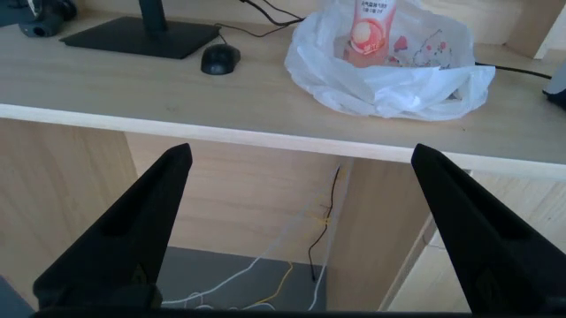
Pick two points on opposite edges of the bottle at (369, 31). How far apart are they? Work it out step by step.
Real size ≈ 5.3 cm
Opposite edges: (352, 29), (388, 35)
Size in pixels = √((388 - 352)² + (35 - 29)²) = 36 px
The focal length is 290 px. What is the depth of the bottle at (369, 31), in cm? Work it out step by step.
Distance = focal length × real size / size in pixels = 290 × 5.3 / 36 = 42.7 cm
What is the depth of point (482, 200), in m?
0.094
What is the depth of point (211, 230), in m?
1.150
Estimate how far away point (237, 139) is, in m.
0.309
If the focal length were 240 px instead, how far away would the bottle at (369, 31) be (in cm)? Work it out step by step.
Distance = focal length × real size / size in pixels = 240 × 5.3 / 36 = 35.3 cm
